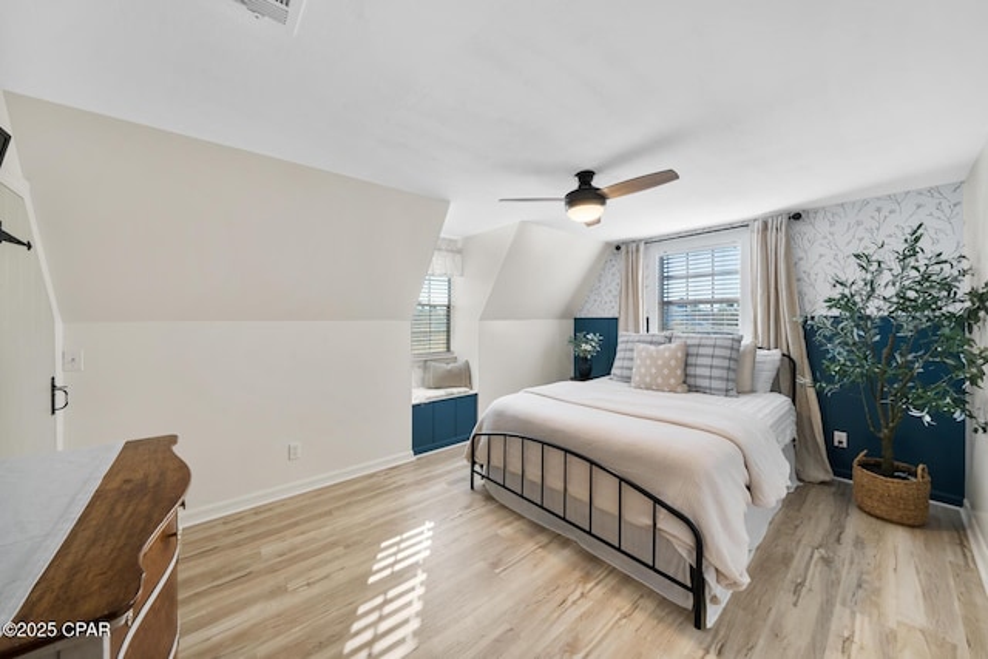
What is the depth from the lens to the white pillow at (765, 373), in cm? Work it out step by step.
Opposite edges: (768, 349), (764, 393)
Actual size parallel to the image plane ≈ 36.2 cm
Size in the image = √((768 - 764)² + (393 - 349)²) = 44 px
Focal length ≈ 390 px
Depth = focal length · actual size / size in the image = 390 · 36.2 / 44 = 320.9 cm
